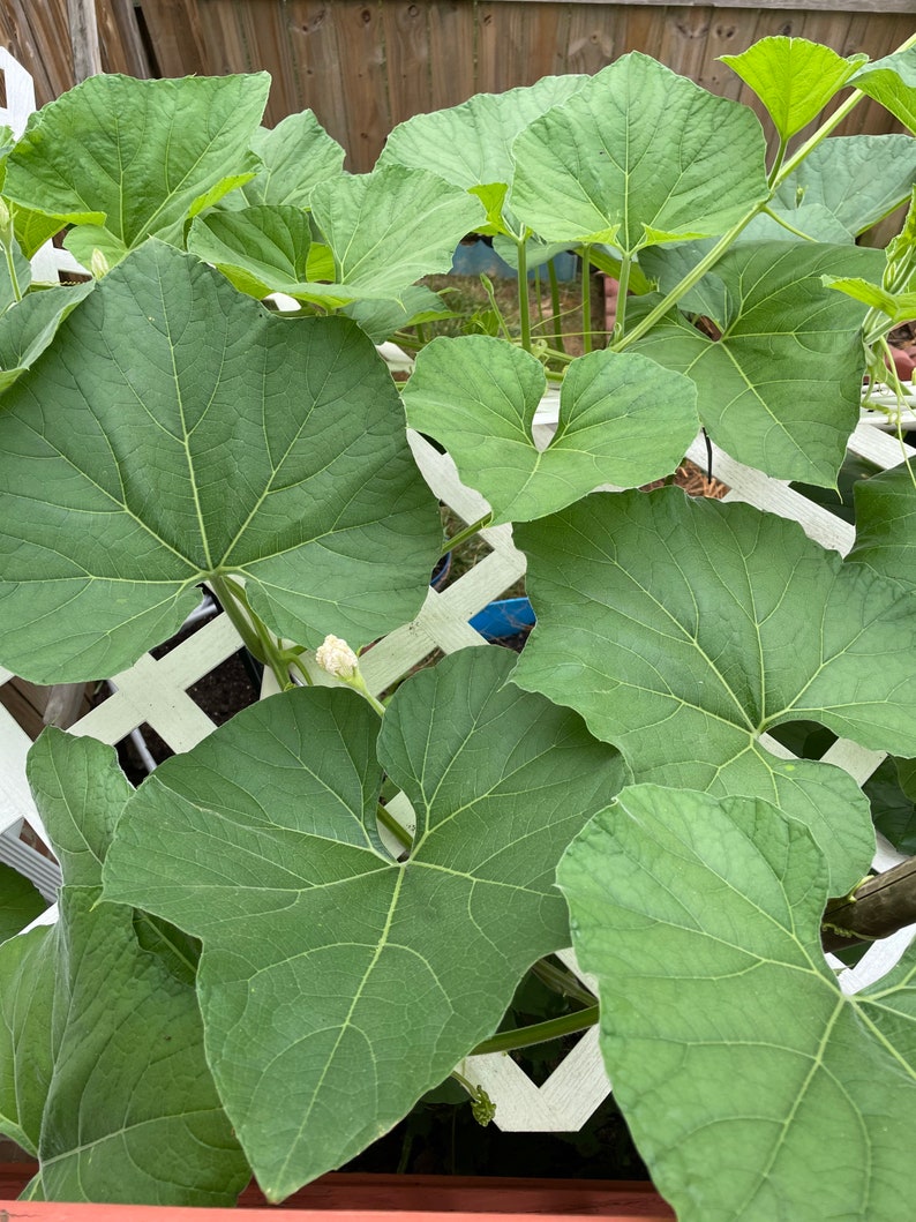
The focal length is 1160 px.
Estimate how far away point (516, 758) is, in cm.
62.3
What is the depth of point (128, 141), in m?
0.75
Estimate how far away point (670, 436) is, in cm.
63.2
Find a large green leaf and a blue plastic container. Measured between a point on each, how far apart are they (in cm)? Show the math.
Large green leaf: pixel (359, 916), depth ≈ 58.1 cm
Blue plastic container: pixel (500, 267), depth ≈ 227.2 cm
Offset across the image ≈ 83.4 cm
Depth offset = 227.2 − 58.1 = 169.1 cm
Total distance = √(offset across the image² + depth offset²) = √(83.4² + 169.1²) = 188.5 cm
